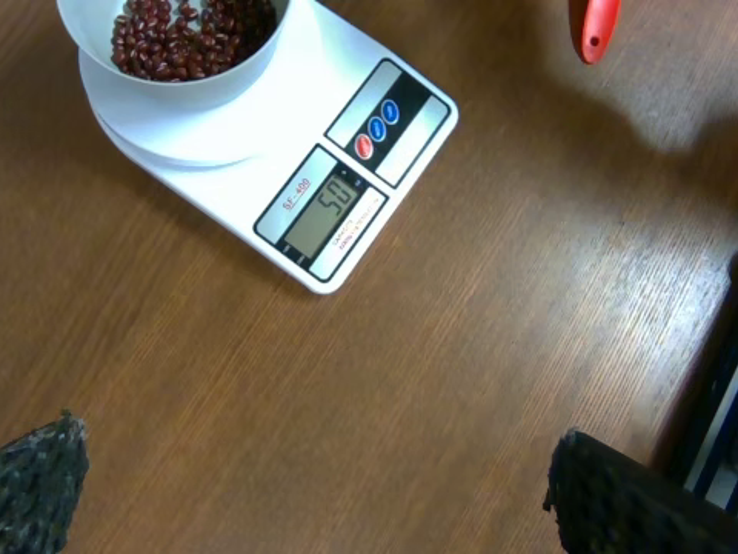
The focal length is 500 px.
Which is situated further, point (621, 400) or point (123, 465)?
point (621, 400)

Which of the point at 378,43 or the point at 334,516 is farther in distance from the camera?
the point at 378,43

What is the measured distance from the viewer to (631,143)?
355 millimetres

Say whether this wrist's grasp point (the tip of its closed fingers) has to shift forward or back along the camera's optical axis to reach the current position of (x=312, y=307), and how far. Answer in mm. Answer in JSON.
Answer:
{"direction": "forward", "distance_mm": 213}

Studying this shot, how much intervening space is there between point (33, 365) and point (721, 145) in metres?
0.474

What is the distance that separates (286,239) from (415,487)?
0.540ft

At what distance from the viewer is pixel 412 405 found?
11.99 inches

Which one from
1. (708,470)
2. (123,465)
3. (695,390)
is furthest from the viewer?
(695,390)

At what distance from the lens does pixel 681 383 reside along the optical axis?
330 millimetres

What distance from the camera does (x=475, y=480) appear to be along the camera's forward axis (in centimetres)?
30.1

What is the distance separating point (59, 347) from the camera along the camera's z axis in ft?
0.933

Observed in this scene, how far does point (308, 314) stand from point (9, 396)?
0.183 metres

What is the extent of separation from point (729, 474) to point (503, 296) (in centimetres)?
16.2

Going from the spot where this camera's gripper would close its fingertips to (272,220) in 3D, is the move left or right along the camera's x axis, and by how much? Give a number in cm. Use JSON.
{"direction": "left", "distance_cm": 4.8}

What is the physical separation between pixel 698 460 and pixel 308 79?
322mm

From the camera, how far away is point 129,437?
280 millimetres

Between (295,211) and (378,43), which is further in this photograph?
(378,43)

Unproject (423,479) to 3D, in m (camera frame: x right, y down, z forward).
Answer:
(0.032, 0.120, 0.298)

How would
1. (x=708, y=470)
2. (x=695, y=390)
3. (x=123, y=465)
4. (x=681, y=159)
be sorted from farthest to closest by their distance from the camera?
(x=681, y=159) → (x=695, y=390) → (x=708, y=470) → (x=123, y=465)

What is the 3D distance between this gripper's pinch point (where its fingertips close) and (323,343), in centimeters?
21.1

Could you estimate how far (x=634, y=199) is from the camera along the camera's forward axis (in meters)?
0.348

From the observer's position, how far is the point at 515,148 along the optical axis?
13.53 inches

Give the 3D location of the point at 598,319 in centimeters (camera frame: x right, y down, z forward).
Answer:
(14.5, 2.7, 33.0)

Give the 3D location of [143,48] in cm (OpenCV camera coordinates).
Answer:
(-12.8, -13.0, 27.2)

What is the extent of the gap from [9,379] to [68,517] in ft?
0.818

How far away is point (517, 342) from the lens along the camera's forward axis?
0.320m

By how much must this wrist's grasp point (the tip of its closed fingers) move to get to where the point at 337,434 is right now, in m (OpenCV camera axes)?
(-0.010, 0.060, 0.201)
